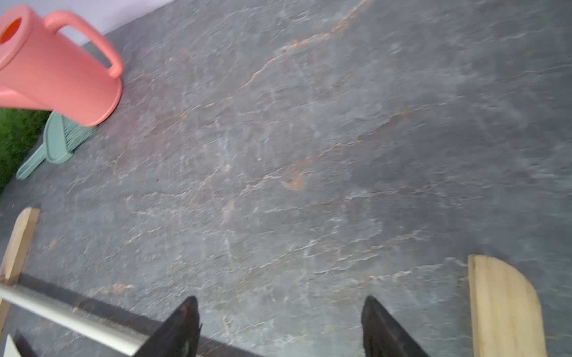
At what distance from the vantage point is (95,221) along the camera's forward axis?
30.4 centimetres

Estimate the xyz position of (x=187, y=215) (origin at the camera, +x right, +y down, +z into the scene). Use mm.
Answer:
(-110, 38, 251)

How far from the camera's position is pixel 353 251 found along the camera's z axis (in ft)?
0.604

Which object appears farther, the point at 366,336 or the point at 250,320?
the point at 250,320

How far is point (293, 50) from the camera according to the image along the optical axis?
255 mm

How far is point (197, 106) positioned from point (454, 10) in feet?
0.905

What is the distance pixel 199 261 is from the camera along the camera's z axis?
0.759 ft

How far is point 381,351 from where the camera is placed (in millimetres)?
81

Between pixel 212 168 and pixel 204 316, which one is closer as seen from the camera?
pixel 204 316

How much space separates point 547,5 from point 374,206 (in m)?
0.191

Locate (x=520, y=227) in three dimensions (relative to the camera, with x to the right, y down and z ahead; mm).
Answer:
(153, 30, 154)

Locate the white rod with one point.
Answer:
(66, 320)

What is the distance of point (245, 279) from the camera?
20.9 centimetres

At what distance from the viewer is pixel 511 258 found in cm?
15.2

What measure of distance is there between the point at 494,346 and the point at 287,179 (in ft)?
0.566

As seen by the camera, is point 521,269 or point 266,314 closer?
point 521,269

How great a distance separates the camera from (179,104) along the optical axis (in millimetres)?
300

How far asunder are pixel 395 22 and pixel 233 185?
0.705 feet
